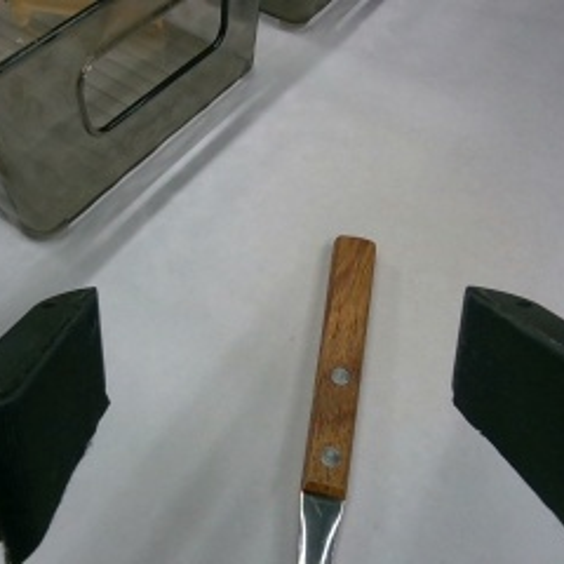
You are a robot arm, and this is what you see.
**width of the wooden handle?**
around 1.4 cm

